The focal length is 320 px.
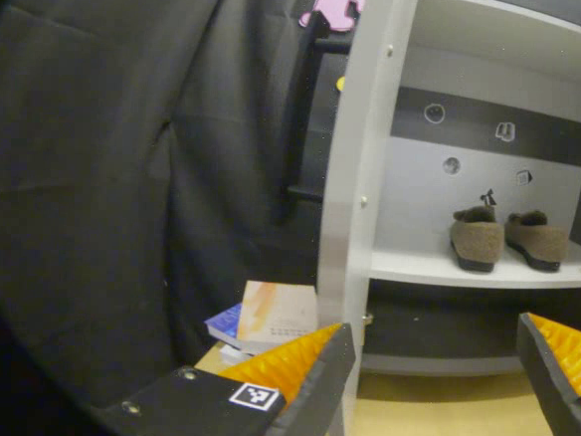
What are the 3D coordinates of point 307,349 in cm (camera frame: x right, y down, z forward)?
(0.2, 6.3, 12.5)

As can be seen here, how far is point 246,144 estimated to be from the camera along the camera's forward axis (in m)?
0.759

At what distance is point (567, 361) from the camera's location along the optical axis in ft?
0.230

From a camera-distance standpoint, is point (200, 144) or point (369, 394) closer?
point (369, 394)

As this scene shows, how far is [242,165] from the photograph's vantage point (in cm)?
77.7

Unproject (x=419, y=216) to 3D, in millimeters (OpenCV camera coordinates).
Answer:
(208, 0, 487)

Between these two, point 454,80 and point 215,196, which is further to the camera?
point 215,196

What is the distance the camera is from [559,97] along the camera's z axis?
34.1cm

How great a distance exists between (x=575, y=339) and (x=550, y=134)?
475 millimetres

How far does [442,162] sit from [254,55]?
552 mm

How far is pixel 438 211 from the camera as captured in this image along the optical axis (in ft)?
1.554

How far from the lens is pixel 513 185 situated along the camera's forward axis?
416 mm

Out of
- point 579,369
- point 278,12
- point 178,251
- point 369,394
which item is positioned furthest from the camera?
point 178,251

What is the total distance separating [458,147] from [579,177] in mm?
235

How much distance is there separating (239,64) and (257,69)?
0.059m

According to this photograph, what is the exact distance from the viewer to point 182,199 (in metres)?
0.876

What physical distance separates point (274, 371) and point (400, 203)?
0.438m

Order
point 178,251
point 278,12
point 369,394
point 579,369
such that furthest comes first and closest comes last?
point 178,251
point 278,12
point 369,394
point 579,369

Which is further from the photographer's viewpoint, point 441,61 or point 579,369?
point 441,61

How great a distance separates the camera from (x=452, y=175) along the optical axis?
0.450 meters

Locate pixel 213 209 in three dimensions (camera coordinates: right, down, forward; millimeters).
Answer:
(-210, -18, 843)

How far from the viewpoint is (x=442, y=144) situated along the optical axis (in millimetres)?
442

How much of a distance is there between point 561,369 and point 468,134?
1.499 ft
